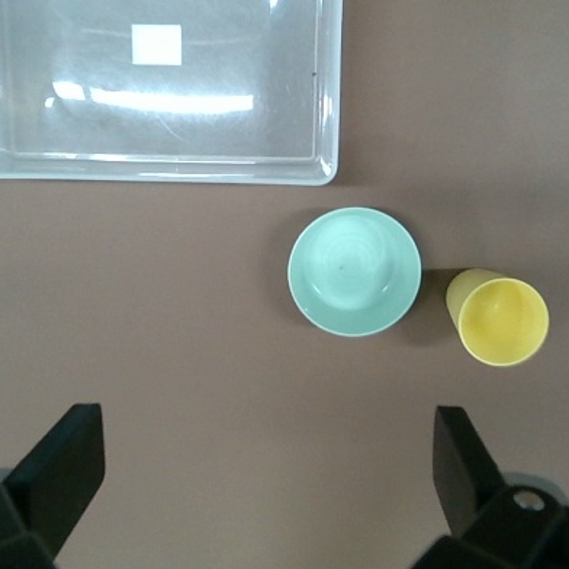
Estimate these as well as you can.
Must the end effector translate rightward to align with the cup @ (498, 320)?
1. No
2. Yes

2

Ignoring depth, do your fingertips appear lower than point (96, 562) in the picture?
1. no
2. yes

1

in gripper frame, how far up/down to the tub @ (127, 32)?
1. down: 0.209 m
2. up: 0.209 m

2

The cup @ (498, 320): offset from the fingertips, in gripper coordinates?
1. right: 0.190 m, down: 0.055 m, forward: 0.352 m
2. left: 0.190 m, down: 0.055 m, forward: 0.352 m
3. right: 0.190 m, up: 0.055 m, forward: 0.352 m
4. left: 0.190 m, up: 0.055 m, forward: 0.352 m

1

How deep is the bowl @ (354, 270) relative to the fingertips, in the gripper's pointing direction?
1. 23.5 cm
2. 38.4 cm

2

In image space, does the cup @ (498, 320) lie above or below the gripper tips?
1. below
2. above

2

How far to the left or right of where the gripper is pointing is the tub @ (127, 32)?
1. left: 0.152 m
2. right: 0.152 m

1

